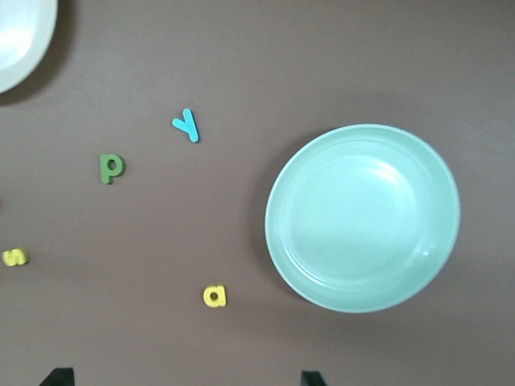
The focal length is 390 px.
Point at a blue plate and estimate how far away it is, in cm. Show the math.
Location: (363, 217)
Opposite edges: (265, 218), (458, 218)
Apparent size = 458 − 265 = 193 px
True size ≈ 19.7 cm
Depth = focal length × true size / apparent size = 390 × 19.7 / 193 = 39.8 cm
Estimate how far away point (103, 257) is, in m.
0.455
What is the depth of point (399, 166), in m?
0.402
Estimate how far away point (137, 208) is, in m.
0.440
